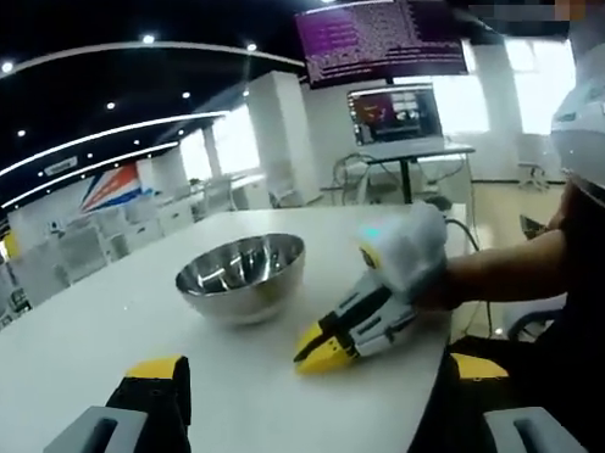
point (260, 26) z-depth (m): 2.64
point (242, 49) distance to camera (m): 2.96
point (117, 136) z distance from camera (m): 4.46
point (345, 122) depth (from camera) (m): 4.22
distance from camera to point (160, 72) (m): 2.91
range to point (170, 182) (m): 5.70
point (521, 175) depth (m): 3.00
